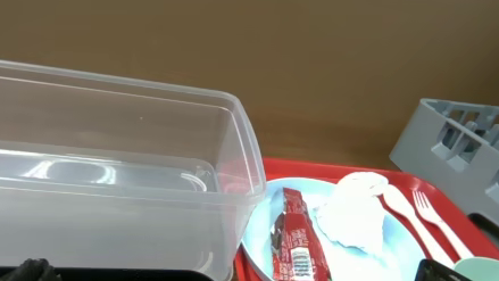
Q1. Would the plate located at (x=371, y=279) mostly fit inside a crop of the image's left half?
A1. no

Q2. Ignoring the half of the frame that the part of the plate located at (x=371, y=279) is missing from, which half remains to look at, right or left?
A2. right

